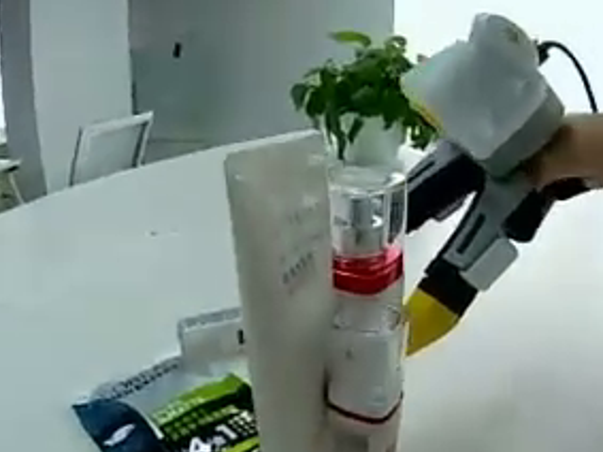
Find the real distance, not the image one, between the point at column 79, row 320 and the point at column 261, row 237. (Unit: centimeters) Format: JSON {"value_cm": 35.4}
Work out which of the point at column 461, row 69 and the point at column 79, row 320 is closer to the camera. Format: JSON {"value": "point at column 461, row 69"}
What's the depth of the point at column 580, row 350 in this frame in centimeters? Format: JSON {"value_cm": 33.7}
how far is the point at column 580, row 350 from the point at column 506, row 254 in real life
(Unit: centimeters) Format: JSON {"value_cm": 18.5}
